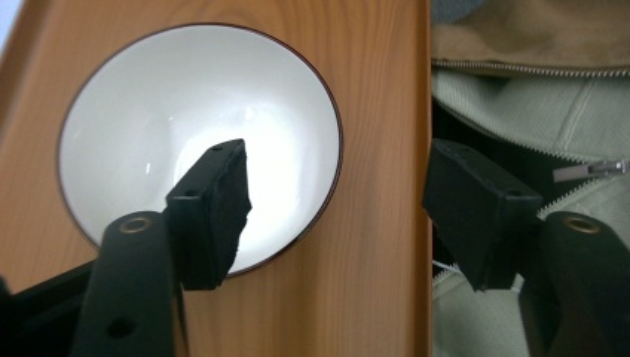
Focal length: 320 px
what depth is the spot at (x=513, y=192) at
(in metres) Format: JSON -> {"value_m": 0.076}
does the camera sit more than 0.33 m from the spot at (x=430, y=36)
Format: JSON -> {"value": false}
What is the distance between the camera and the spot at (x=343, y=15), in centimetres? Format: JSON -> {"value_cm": 23.1}
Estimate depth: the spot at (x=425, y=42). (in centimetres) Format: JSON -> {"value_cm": 22.2}
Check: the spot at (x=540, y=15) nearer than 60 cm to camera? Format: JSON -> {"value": true}
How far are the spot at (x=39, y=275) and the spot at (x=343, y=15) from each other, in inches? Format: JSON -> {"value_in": 9.8}
